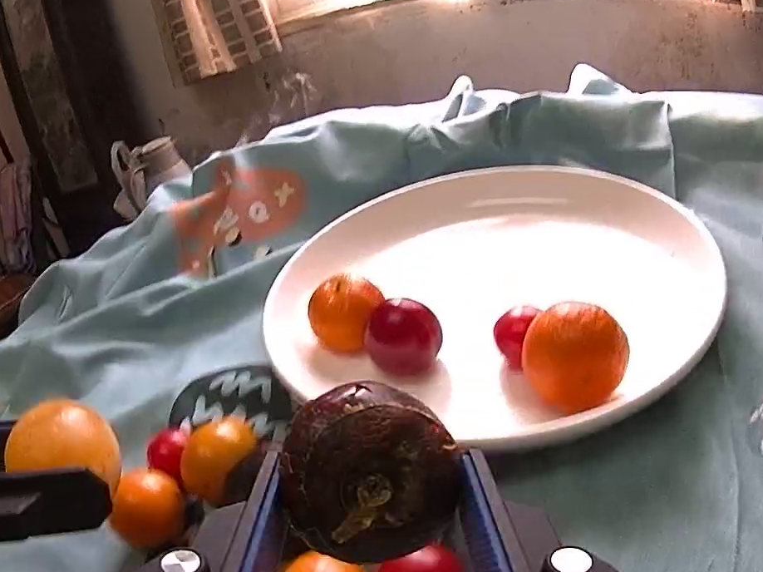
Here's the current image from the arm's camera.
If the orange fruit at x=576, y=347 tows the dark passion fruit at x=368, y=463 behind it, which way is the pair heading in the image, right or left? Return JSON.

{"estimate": "right"}

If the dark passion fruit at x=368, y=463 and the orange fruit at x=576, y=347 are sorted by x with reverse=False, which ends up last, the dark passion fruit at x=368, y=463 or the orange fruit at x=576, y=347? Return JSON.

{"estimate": "the orange fruit"}

